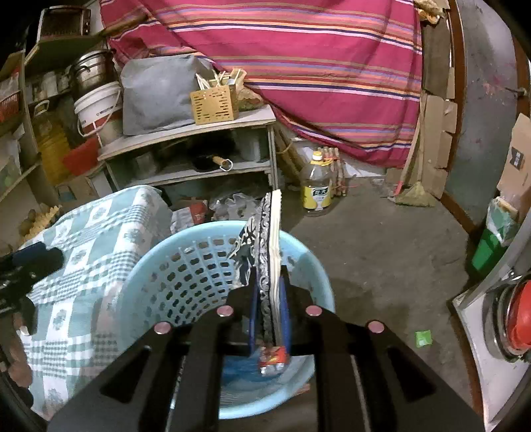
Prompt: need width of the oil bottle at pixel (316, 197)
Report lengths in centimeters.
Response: Approximately 15 cm.

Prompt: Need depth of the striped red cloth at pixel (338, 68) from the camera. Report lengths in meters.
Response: Approximately 0.78 m.

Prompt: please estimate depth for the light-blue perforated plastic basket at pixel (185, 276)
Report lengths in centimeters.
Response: Approximately 30 cm.

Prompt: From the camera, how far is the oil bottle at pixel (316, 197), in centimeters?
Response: Approximately 100 cm.

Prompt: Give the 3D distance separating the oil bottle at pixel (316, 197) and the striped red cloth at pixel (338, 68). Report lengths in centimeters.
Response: Approximately 69 cm.

